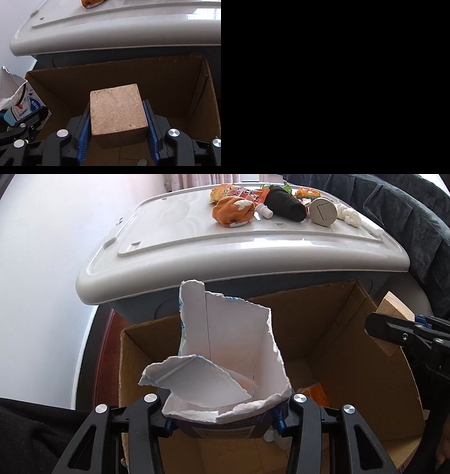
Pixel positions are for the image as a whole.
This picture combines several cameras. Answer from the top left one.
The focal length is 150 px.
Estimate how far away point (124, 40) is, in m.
0.191
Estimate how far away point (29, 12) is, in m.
0.624
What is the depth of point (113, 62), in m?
0.230
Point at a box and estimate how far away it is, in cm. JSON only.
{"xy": [142, 75], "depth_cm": 24.7}
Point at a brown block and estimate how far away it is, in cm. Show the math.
Pixel: (118, 114)
Edges: (90, 121), (144, 112)
Size in pixels = √((144 − 90)² + (121 − 112)²) = 55 px
Actual size ≈ 3.5 cm
Distance from the camera = focal length × actual size / size in pixels = 150 × 3.5 / 55 = 9.5 cm
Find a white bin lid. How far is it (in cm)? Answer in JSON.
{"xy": [166, 21], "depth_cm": 17.3}
